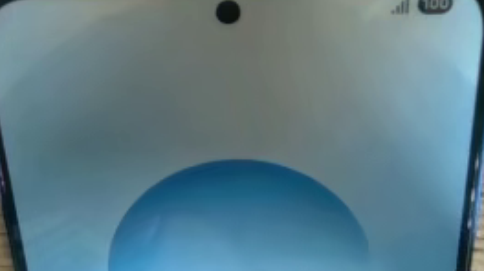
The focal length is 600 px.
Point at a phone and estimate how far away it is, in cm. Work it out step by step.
Pixel: (235, 114)
Edge pixels: (4, 212), (477, 212)
Size in the image = 477 - 4 = 473 px
True size ≈ 7.7 cm
Distance from the camera = focal length · true size / size in the image = 600 · 7.7 / 473 = 9.8 cm
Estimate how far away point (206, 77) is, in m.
0.09
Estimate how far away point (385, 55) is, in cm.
8.6
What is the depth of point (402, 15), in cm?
8.4
